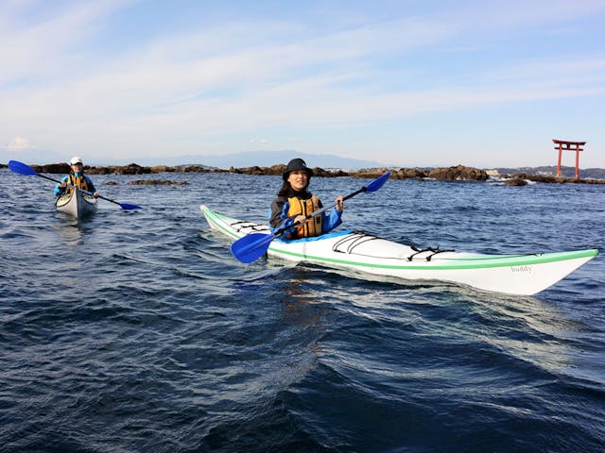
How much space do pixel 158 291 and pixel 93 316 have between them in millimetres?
1049

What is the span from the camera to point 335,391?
122 inches

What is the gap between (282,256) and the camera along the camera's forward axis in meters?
7.45

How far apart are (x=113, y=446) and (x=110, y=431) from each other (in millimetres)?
171

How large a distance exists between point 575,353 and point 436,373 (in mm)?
1418

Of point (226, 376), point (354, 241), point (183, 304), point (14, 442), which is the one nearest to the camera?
point (14, 442)

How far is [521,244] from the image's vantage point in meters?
9.53

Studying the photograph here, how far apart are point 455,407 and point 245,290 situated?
340 cm

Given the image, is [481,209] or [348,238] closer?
[348,238]

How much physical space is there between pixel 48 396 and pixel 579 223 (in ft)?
50.1

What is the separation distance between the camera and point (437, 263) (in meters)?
5.70

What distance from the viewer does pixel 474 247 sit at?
354 inches

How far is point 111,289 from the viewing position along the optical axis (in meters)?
5.44

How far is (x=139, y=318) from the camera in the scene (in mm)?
4445

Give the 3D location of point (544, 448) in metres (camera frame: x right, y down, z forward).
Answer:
(1.40, 1.28, 2.45)

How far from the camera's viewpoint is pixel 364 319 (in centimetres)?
460

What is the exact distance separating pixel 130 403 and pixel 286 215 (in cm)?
452

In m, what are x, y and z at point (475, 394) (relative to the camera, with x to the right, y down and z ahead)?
(1.24, 1.21, 3.04)

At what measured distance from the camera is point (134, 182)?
2761 centimetres

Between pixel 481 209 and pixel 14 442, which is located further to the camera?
pixel 481 209

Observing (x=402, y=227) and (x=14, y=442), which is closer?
(x=14, y=442)

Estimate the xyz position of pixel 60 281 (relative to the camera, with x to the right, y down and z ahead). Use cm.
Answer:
(-326, 74, 571)

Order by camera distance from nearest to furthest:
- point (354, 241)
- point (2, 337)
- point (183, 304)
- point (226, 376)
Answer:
point (226, 376) < point (2, 337) < point (183, 304) < point (354, 241)
